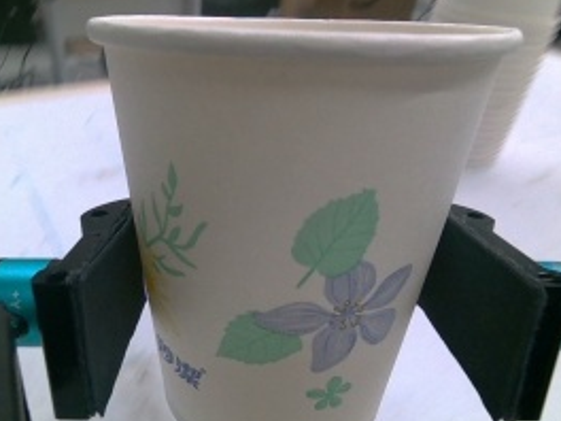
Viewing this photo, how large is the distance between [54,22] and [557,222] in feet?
5.614

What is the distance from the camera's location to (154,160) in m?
0.070

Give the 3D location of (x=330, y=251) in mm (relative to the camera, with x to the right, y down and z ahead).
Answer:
(7, 6, 71)

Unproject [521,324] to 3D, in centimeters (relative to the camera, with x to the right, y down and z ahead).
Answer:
(3.8, 1.8, 7.6)

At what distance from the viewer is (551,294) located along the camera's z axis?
0.073 meters

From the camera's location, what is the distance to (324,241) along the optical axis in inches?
2.73

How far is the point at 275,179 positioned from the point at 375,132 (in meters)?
0.015

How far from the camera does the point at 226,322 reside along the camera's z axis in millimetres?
77

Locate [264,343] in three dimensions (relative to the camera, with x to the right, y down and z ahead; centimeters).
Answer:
(-0.3, 2.3, 7.8)

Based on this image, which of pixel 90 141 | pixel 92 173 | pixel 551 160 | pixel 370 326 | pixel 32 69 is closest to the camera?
pixel 370 326

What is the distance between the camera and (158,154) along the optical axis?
0.068 metres

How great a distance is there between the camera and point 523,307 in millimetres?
76

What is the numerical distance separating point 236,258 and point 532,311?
4.6cm

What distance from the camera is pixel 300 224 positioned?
0.222 ft

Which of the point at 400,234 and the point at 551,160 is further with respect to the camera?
the point at 551,160

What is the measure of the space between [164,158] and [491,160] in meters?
0.308

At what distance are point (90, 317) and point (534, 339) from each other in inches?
2.76

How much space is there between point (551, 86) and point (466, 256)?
0.514m

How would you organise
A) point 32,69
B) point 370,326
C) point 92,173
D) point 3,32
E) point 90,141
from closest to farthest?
1. point 370,326
2. point 92,173
3. point 90,141
4. point 32,69
5. point 3,32

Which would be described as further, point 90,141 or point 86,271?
point 90,141

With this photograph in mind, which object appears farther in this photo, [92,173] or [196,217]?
[92,173]

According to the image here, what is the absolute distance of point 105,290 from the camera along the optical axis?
0.249ft

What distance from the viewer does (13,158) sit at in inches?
10.38
